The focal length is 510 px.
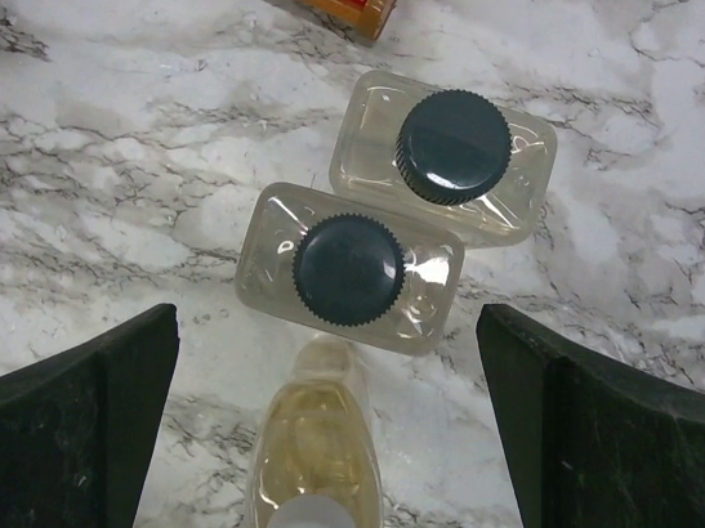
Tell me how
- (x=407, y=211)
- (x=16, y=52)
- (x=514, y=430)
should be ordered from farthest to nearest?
(x=16, y=52), (x=407, y=211), (x=514, y=430)

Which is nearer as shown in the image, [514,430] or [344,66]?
[514,430]

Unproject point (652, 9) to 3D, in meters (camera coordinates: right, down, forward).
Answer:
(0.203, -0.172, 0.335)

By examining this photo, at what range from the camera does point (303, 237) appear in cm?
16.7

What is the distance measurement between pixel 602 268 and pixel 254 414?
9.81 inches

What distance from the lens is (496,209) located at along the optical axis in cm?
17.1

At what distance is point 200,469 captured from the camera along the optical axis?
1.101 ft

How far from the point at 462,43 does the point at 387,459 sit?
0.281 metres

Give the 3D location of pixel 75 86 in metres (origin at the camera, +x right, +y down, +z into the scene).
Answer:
(-0.186, -0.119, 0.334)

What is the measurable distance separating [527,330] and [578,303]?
24.5 cm

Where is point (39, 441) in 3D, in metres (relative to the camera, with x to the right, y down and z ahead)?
(-0.051, 0.029, 0.082)

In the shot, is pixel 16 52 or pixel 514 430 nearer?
pixel 514 430

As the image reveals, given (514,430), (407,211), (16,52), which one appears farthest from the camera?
(16,52)

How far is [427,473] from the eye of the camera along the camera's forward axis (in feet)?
1.102

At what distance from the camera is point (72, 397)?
92mm

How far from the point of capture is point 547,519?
0.103 metres

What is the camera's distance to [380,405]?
33.6cm

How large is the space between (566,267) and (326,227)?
0.234 metres

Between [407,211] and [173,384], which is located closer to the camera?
[407,211]

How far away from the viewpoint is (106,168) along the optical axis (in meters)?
0.334

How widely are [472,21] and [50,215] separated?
31.1 cm

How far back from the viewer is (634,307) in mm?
336

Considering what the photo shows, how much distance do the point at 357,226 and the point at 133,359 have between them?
73 millimetres
